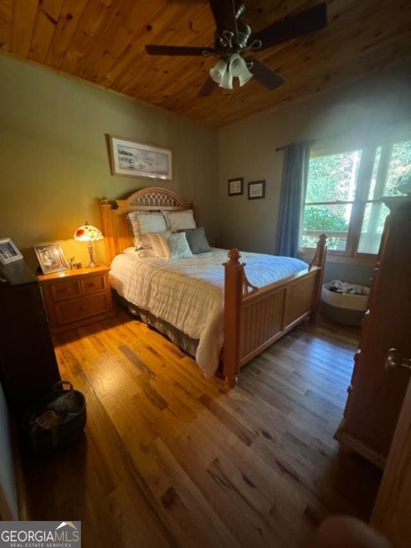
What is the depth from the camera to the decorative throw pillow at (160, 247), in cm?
259.2
